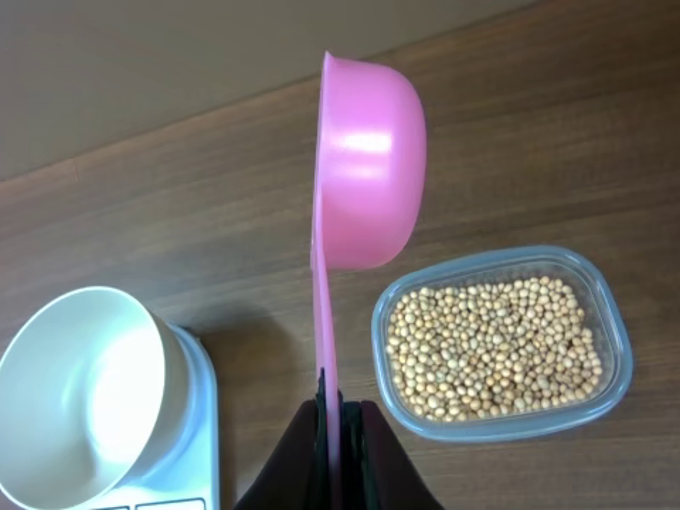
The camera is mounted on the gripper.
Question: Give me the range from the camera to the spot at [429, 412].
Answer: 30.6 cm

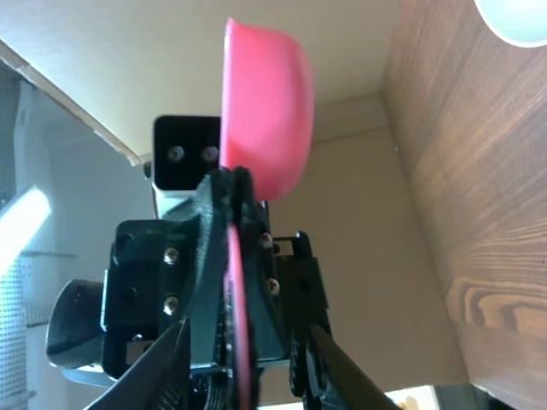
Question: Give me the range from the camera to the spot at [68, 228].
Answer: 249.4 cm

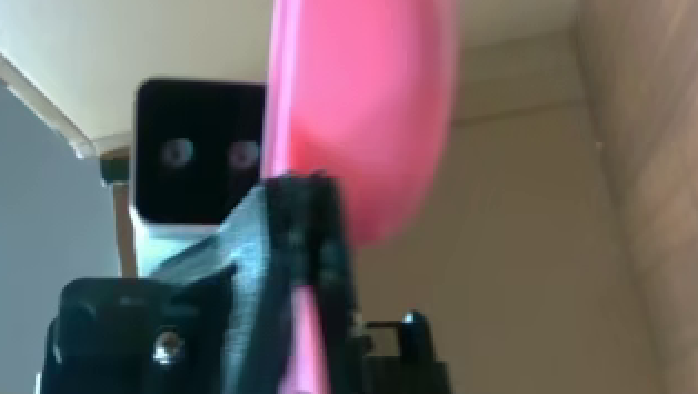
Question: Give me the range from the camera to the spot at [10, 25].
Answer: 85.0 cm

